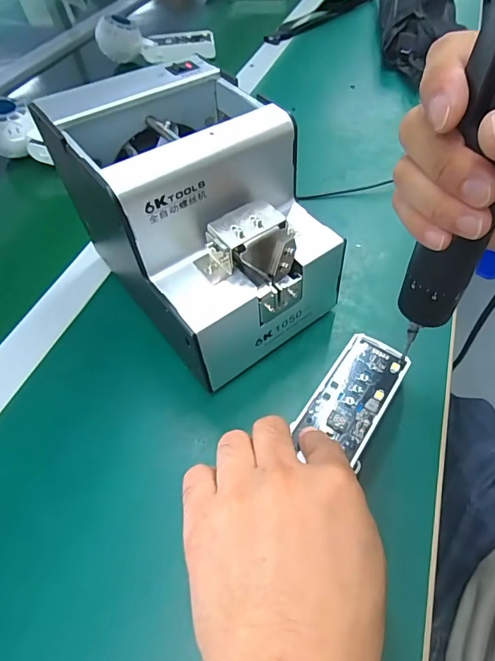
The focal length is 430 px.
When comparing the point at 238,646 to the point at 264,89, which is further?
the point at 264,89

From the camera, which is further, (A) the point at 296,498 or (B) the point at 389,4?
(B) the point at 389,4

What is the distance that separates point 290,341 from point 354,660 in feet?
0.692

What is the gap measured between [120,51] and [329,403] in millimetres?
615

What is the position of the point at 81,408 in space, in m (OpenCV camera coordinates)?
(-0.110, 0.051, 0.312)

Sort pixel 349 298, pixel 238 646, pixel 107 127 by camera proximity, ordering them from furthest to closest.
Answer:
pixel 349 298, pixel 107 127, pixel 238 646

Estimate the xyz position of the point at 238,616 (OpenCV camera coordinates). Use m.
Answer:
(-0.002, 0.105, 0.168)

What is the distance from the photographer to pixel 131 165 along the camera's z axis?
0.236 metres

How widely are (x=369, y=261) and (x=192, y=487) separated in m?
0.255

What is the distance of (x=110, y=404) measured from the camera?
0.312m

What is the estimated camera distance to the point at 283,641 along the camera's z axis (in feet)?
0.517

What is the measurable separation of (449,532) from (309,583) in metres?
0.320

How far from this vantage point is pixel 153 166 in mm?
236

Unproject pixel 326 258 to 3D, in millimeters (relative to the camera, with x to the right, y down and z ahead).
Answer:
(55, -50, 284)

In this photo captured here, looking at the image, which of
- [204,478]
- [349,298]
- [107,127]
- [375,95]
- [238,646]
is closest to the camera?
[238,646]

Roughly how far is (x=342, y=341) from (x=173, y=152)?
0.612 feet

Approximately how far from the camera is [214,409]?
30.9 centimetres

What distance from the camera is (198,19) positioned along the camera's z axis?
87.5cm

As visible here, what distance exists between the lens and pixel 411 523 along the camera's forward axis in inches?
10.71

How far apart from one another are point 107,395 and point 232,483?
14.8 centimetres

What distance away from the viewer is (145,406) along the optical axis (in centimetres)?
31.0

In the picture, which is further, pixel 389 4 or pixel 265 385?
pixel 389 4

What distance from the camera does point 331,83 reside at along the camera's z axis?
56.5 centimetres
